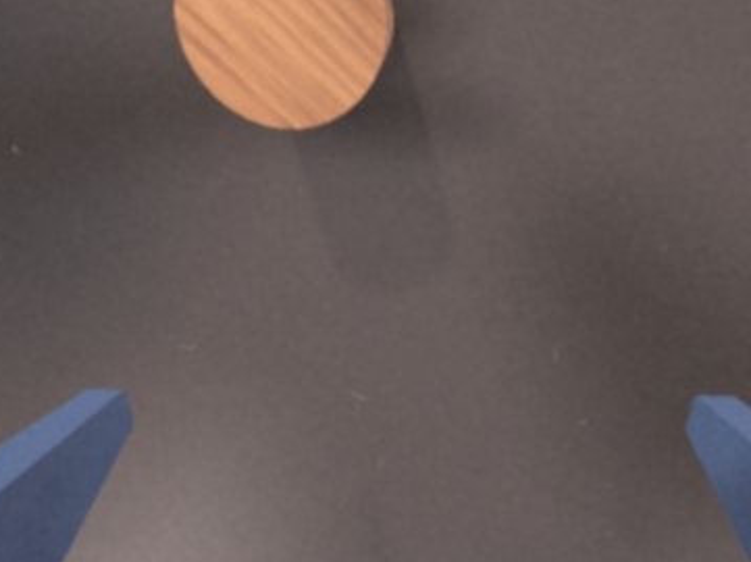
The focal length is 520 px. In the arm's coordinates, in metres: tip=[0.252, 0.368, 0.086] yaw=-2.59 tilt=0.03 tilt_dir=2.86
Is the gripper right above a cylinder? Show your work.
Cylinder: at (281, 13)
Where the gripper would land: (407, 197)
Error right in the picture: about -0.029 m
Error up in the picture: about 0.065 m
Picture right, in the arm's axes = (cos(yaw), sin(yaw)) = (cos(-2.59), sin(-2.59)) = (-0.852, -0.524)
Picture up, in the arm's axes = (-sin(yaw), cos(yaw)) = (0.524, -0.852)
Move = error right * picture right + error up * picture up = -0.029 * (-0.852, -0.524) + 0.065 * (0.524, -0.852) = (0.059, -0.040) m
Target = tip + move = (0.252, 0.368) + (0.059, -0.040) = (0.311, 0.328) m
Distance to move = sqrt(0.059^2 + (-0.040)^2) = 0.071 m
Lined up (within 0.02 m)? 0.071 >= 0.02, so no
